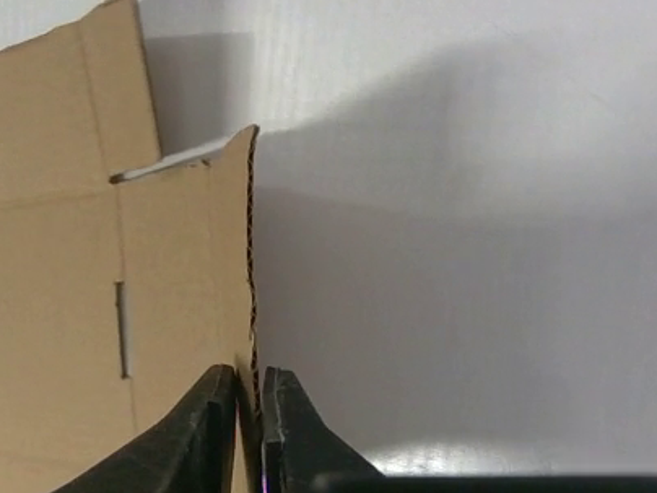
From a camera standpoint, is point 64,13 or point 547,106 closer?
point 547,106

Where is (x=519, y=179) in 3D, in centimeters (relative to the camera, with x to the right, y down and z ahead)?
(4.1, -1.4, 15.7)

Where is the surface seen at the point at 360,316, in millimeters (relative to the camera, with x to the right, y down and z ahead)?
(7, 17, 175)

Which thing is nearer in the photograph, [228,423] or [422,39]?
[228,423]

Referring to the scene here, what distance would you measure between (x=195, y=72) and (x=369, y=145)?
0.060m

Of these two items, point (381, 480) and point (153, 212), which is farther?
point (153, 212)

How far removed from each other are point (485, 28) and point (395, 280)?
0.195ft

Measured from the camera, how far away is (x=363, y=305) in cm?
17.4

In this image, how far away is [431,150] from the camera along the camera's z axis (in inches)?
6.56

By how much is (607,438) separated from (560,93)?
0.072 meters

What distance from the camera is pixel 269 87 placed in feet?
0.619

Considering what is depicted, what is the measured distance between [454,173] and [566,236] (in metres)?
0.028

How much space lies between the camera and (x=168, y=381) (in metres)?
0.202

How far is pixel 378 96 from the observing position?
0.569 ft

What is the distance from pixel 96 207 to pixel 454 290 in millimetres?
116

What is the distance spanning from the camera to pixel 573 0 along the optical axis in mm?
153

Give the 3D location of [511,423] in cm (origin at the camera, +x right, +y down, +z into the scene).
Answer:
(4.0, 3.9, 15.7)

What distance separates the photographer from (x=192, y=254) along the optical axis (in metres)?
0.196

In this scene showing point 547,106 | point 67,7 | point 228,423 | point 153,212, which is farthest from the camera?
point 67,7

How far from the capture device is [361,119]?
0.176m

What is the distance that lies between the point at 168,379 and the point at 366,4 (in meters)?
0.115

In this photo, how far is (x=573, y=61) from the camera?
0.500 ft

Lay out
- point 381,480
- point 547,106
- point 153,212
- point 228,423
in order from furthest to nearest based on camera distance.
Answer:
1. point 153,212
2. point 547,106
3. point 228,423
4. point 381,480
